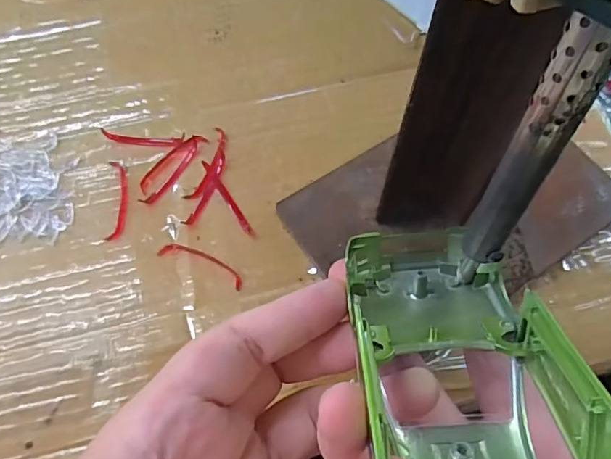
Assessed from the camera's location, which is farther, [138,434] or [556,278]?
[556,278]

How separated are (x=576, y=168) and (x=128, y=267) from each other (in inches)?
9.10

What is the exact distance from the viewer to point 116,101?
11.05 inches

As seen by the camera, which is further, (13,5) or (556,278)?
(13,5)

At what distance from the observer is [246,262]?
0.793 feet

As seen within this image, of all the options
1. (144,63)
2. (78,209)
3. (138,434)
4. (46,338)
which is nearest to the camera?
(138,434)

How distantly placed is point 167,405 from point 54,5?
29.0 centimetres

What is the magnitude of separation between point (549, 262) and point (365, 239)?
0.365 ft

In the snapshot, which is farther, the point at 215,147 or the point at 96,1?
the point at 96,1

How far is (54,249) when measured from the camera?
24.1cm

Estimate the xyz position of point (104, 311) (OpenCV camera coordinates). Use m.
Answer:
(-0.096, 0.039, 0.230)

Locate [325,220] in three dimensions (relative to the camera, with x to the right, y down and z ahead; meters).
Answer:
(0.010, -0.005, 0.241)

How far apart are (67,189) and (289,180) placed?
11.7 centimetres

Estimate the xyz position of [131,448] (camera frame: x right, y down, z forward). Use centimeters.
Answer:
(-4.3, 5.4, 12.1)

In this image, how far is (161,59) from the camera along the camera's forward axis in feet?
0.961

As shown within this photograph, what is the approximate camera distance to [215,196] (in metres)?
0.253

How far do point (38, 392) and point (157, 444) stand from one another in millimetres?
122

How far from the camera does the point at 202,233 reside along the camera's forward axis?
24.7 centimetres

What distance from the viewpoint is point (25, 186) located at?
250 millimetres

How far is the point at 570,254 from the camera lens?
0.237 m

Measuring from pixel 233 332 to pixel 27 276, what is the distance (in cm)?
14.4

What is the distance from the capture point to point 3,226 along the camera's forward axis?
244mm

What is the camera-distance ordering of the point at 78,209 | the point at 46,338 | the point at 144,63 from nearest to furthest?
the point at 46,338 < the point at 78,209 < the point at 144,63
